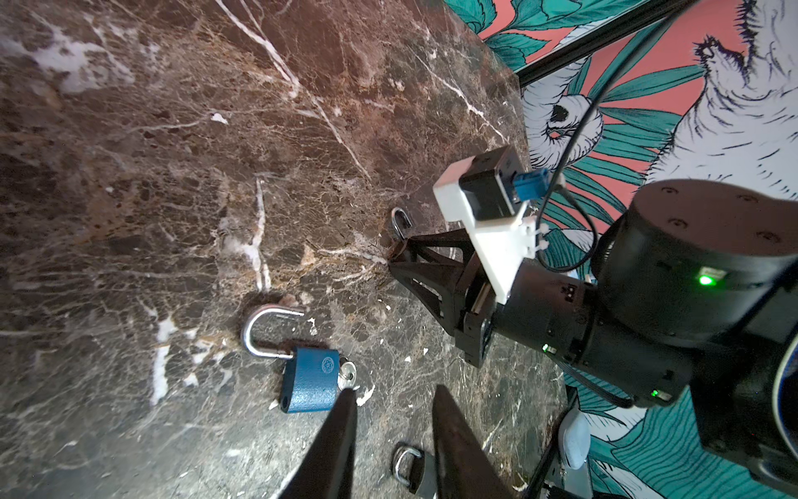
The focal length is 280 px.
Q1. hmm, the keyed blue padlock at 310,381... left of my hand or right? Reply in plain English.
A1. To grasp the keyed blue padlock at 310,381, the jaws have to slide left.

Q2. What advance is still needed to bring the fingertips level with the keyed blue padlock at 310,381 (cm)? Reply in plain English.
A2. The approach depth from the fingertips to the keyed blue padlock at 310,381 is about 6.6 centimetres.

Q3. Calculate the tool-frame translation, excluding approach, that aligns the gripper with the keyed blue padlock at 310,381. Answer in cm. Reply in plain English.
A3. The alignment correction needed for the keyed blue padlock at 310,381 in the gripper frame is 5.1 centimetres left and 7.3 centimetres down.

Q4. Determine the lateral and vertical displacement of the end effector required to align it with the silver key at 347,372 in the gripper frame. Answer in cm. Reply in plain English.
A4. To line the gripper up with the silver key at 347,372 in its own frame, it should move 3.1 centimetres left and 9.4 centimetres down.

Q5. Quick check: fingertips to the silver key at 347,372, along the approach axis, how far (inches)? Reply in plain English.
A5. The remaining forward travel before the fingers are even with the silver key at 347,372 is 3.5 inches.

